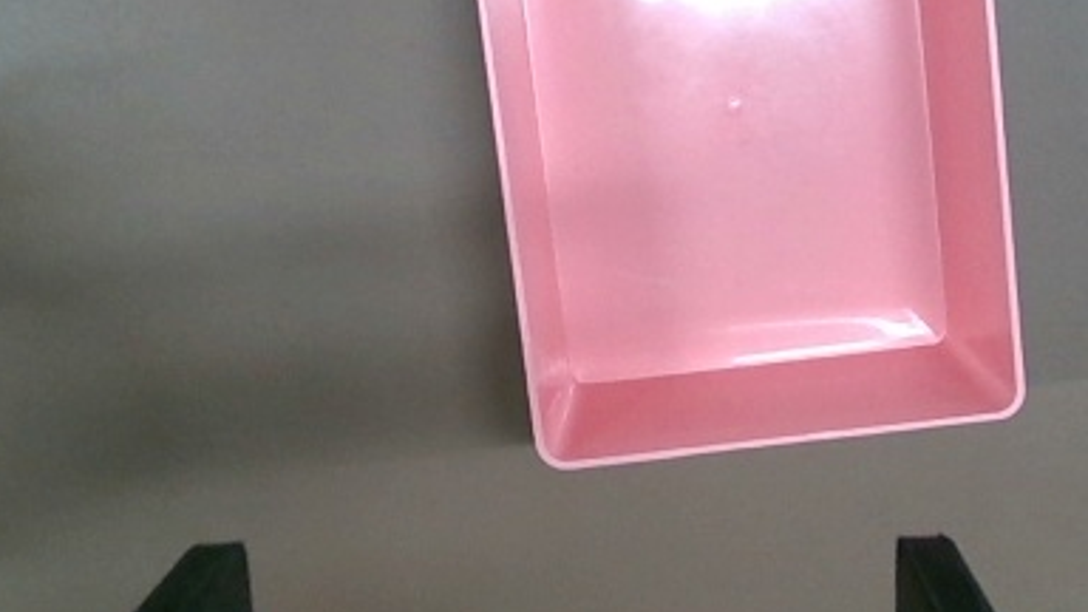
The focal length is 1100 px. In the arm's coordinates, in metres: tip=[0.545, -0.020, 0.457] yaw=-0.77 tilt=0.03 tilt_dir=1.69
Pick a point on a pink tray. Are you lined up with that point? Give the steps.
Pink tray: at (981, 69)
Spot straight below the gripper: (640, 186)
Error right in the image ≈ 0.170 m
Error up in the image ≈ 0.065 m
Image right, in the arm's axes = (cos(yaw), sin(yaw)) = (cos(-0.77), sin(-0.77)) = (0.718, -0.696)
Image up, in the arm's axes = (-sin(yaw), cos(yaw)) = (0.696, 0.718)
Move = error right · image right + error up · image up = 0.170 · (0.718, -0.696) + 0.065 · (0.696, 0.718) = (0.167, -0.072) m
Goal = tip + move = (0.545, -0.020) + (0.167, -0.072) = (0.712, -0.092) m
Distance to move = √(0.167² + (-0.072)²) = 0.182 m
Lined up (within 0.02 m)? 0.182 ≥ 0.02, so no
